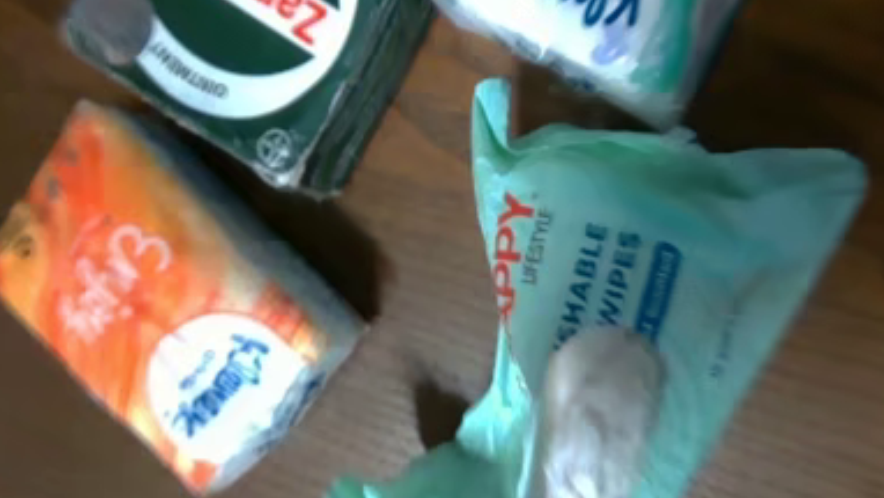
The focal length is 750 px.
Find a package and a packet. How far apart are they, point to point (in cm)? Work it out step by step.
Package: at (179, 306), depth ≈ 15.1 cm
Packet: at (663, 242), depth ≈ 12.9 cm
Difference across the image ≈ 9.3 cm
Depth difference = 15.1 - 12.9 = 2.2 cm
Straight-line distance = sqrt(difference across the image^2 + depth difference^2) = sqrt(9.3^2 + 2.2^2) = 9.6 cm
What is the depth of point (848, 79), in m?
0.150
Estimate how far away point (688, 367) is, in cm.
13.1
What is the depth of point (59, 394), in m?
0.200
